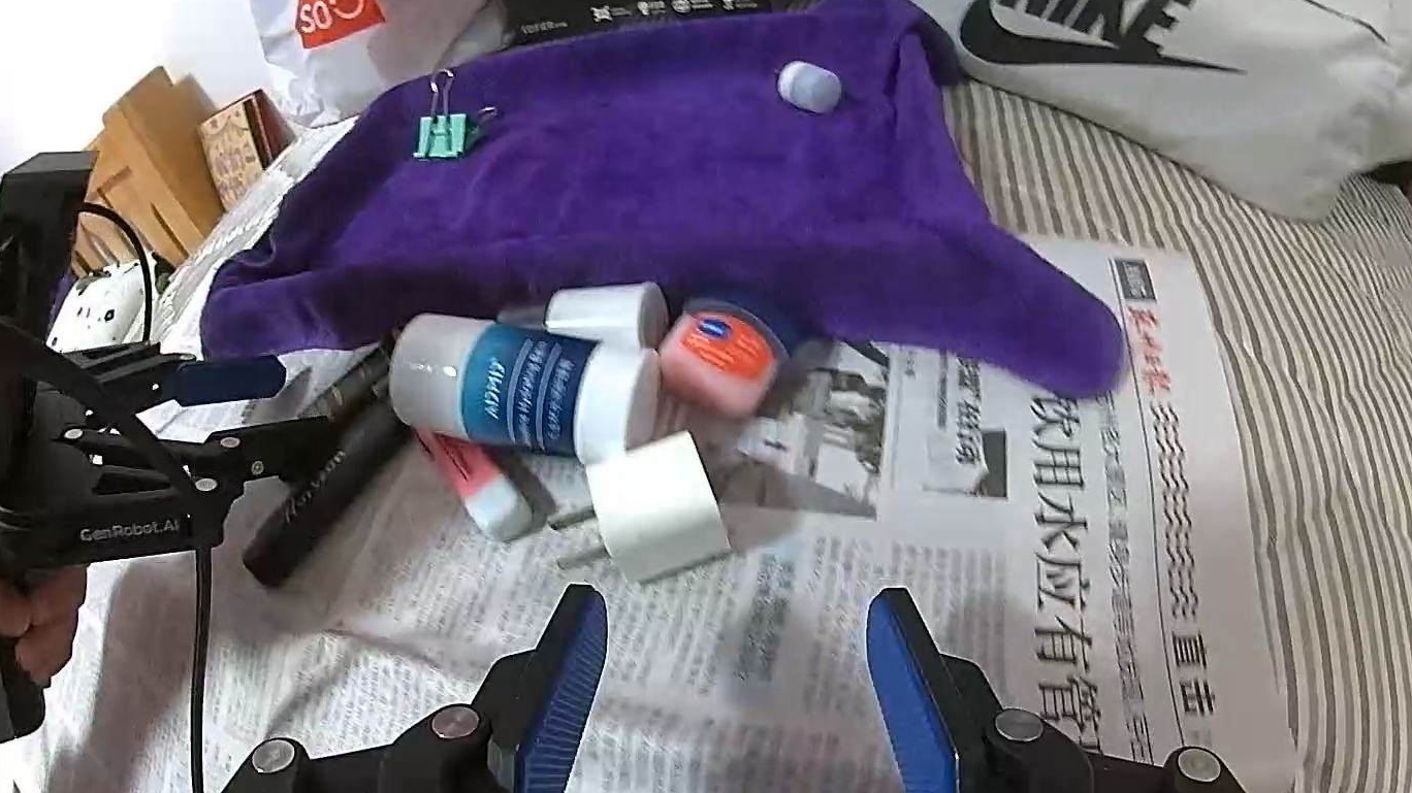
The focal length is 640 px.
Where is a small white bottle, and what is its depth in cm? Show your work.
Pixel: (486, 383)
Edges: (513, 446), (534, 330)
Size in pixels = √((534 − 513)² + (446 − 330)²) = 118 px
Actual size ≈ 3.2 cm
Distance from the camera = focal length × actual size ÷ size in pixels = 640 × 3.2 ÷ 118 = 17.4 cm
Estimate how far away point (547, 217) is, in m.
0.258
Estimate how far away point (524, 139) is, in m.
0.306
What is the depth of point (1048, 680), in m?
0.132
